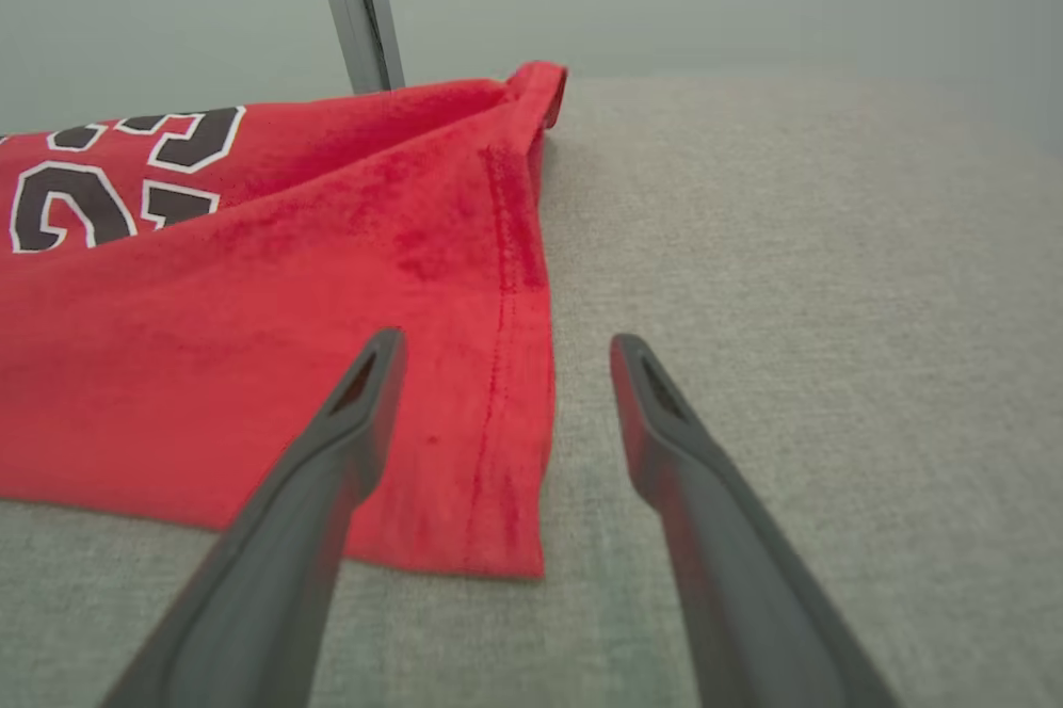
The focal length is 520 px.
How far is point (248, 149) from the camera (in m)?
0.202
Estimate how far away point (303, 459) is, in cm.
7.3
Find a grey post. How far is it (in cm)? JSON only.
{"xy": [356, 15], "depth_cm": 56.4}
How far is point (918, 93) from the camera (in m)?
0.302
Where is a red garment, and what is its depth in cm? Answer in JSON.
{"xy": [186, 367], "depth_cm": 15.6}
